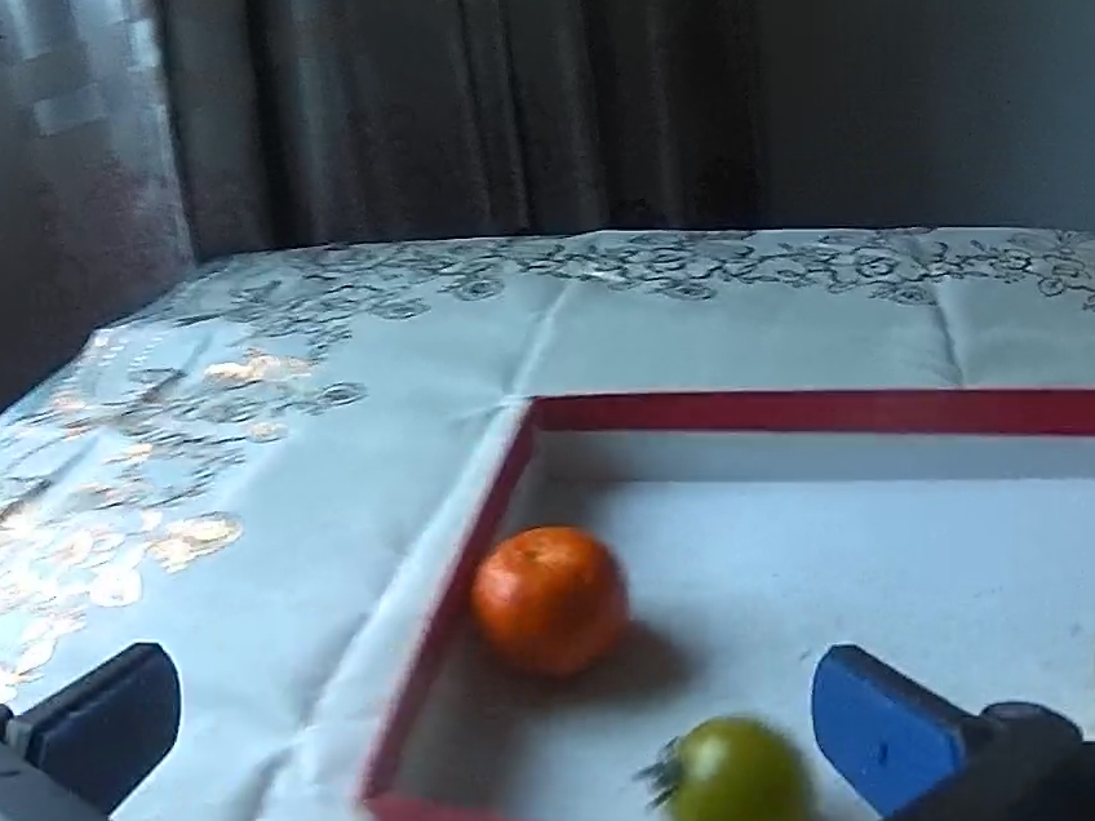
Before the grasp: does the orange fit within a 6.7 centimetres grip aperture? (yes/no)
yes
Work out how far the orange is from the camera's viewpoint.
From the lens, the orange is about 25.1 centimetres away.
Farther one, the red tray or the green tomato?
Of the red tray and the green tomato, the more distant from the viewpoint is the red tray.
